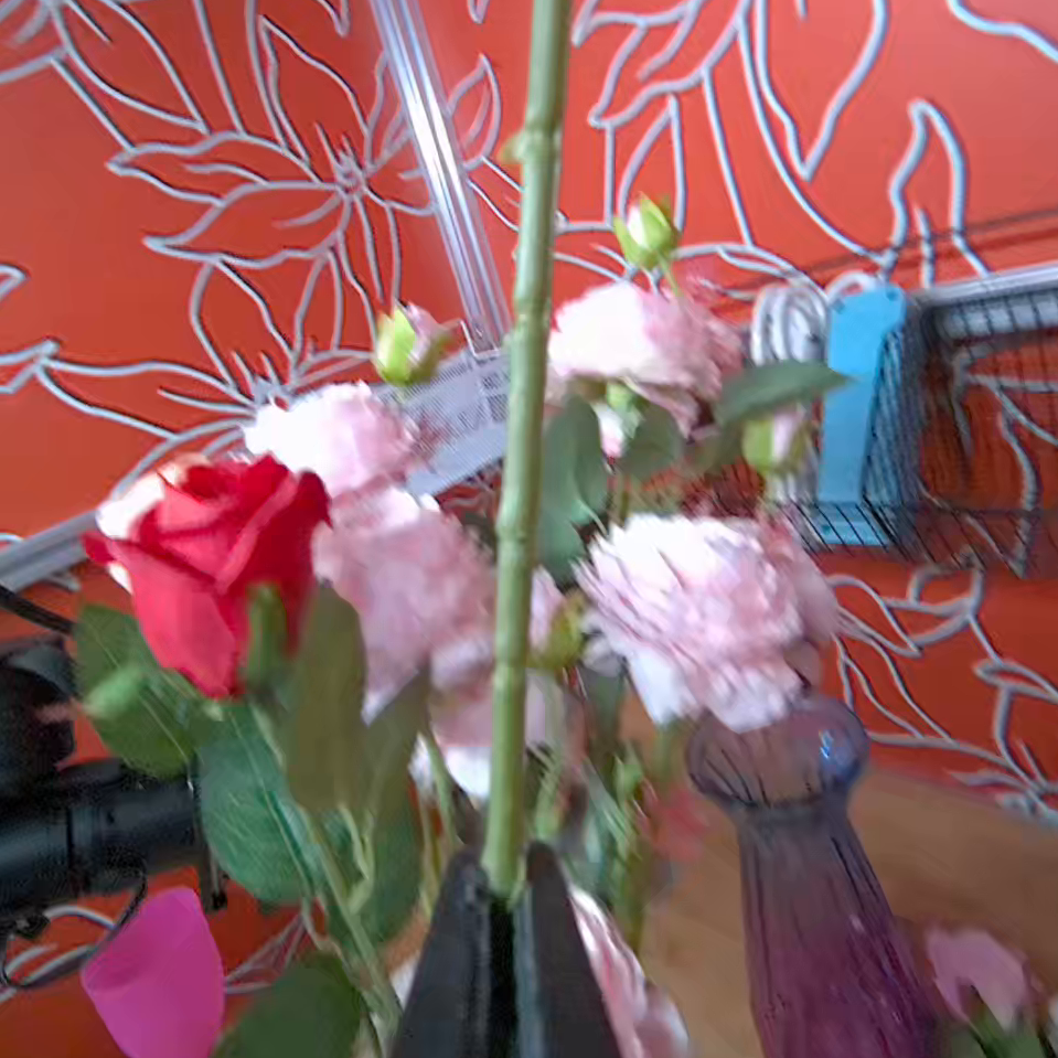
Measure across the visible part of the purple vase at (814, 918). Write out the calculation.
Physical span ≈ 8.2 cm
Edge pixels: (746, 935), (886, 901)
Apparent span = √((886 − 746)² + (935 − 901)²) = 144 px
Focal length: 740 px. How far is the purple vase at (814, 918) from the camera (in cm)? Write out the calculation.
Depth = focal length × physical span / apparent span = 740 × 8.2 / 144 = 42.1 cm
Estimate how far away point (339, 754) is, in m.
0.188
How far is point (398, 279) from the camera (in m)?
0.837
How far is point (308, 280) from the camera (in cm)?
77.2
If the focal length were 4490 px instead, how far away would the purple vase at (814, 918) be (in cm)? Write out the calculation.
Depth = focal length × physical span / apparent span = 4490 × 8.2 / 144 = 255.7 cm
